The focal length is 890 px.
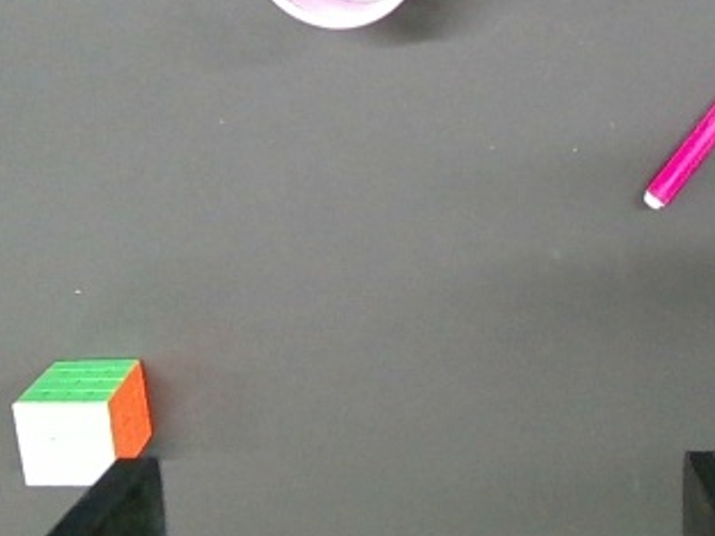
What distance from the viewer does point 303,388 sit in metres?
0.639

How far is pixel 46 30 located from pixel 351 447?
34.3 centimetres

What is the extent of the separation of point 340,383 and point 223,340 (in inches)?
3.35

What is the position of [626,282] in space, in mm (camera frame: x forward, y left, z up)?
(579, -179, -10)

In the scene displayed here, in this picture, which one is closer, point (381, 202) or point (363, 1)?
point (363, 1)

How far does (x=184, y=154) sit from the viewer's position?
1.932 feet

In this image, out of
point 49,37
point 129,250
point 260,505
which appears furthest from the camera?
point 260,505

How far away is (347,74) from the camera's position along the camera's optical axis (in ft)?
1.822

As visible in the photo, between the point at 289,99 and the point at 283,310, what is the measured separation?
145 mm

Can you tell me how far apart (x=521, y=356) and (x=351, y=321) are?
11.8 cm

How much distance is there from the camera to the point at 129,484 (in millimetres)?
149

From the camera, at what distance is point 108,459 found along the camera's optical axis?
606mm

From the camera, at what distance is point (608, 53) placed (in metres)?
0.527

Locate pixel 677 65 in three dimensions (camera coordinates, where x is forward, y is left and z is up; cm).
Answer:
(52.4, -19.8, 12.6)

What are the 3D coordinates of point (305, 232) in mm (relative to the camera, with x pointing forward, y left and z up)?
(597, 33, 24)

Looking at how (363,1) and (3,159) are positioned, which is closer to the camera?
(363,1)

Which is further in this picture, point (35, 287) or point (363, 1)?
point (35, 287)

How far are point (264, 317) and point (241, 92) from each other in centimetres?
15.4

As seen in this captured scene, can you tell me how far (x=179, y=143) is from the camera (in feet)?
1.925

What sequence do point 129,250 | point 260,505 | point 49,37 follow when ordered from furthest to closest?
point 260,505 → point 129,250 → point 49,37

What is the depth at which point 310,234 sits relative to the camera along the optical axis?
59.7 cm

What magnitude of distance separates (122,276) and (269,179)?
123 millimetres

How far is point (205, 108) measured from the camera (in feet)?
1.891
